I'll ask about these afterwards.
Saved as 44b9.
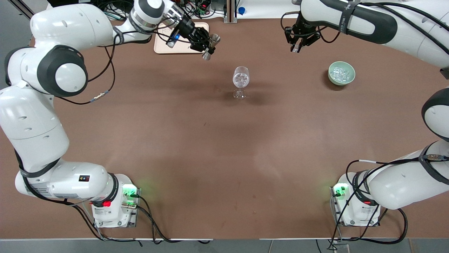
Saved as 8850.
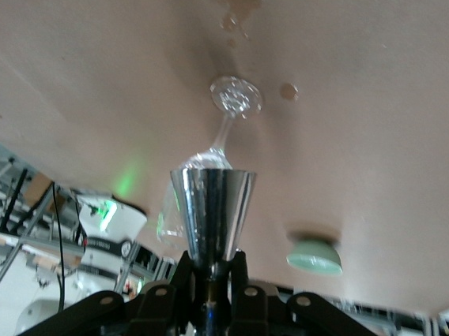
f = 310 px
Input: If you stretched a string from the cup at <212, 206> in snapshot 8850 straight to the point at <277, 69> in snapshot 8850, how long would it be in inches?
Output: It's about 9.6 inches.
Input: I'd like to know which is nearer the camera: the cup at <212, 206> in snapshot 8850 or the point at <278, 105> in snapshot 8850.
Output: I'd say the cup at <212, 206> in snapshot 8850.
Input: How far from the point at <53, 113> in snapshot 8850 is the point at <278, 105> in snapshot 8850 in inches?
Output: I'd say 15.9 inches.
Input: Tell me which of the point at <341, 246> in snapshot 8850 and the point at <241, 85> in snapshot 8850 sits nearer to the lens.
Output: The point at <241, 85> in snapshot 8850 is the nearer one.
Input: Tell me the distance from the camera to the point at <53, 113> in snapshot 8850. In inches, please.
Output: 21.4 inches, roughly.
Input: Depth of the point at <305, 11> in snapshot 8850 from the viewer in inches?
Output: Depth: 10.5 inches.
